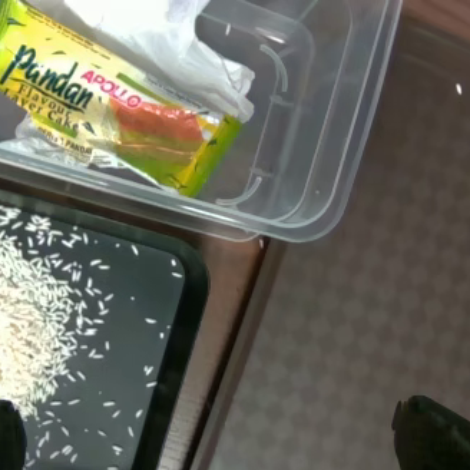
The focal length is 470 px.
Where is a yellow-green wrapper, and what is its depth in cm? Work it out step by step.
Position in the image: (102, 108)
Edge pixels: (69, 151), (120, 58)
Size in the image = sqrt((120 - 69)^2 + (151 - 58)^2) = 106 px
Real size ≈ 5.5 cm
Depth = focal length * real size / size in the image = 470 * 5.5 / 106 = 24.4 cm
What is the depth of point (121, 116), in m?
0.250
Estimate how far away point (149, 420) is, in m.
0.292
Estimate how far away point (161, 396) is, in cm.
29.2
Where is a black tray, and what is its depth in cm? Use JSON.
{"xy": [162, 295], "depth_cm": 28.9}
